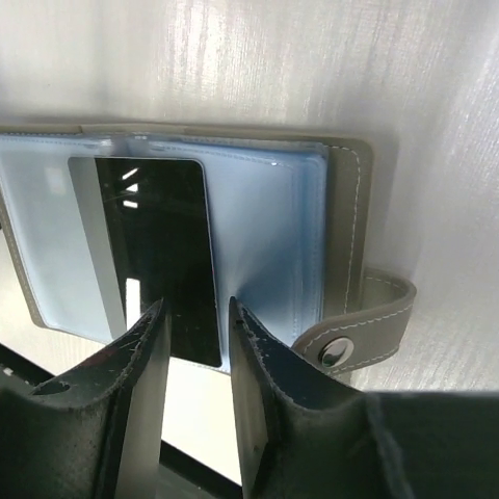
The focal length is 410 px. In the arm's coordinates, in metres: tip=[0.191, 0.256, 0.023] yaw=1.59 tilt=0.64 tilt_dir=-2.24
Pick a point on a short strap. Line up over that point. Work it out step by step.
Short strap: at (374, 327)
Where the gripper would land: (201, 306)
Offset right in the image ≈ 0.058 m
Offset up in the image ≈ 0.017 m, ignoring height (the point only appears below the landing spot because of the viewpoint)
Image right, in the arm's axes = (cos(yaw), sin(yaw)) = (cos(1.59), sin(1.59)) = (-0.019, 1.000)
Image up, in the arm's axes = (-sin(yaw), cos(yaw)) = (-1.000, -0.019)
Move = offset right × image right + offset up × image up = 0.058 × (-0.019, 1.000) + 0.017 × (-1.000, -0.019) = (-0.018, 0.058) m
Goal = tip + move = (0.191, 0.256) + (-0.018, 0.058) = (0.173, 0.314) m
Distance to move = √((-0.018)² + 0.058²) = 0.061 m
Lined up to begin with (within 0.02 m)? 0.061 ≥ 0.02, so no
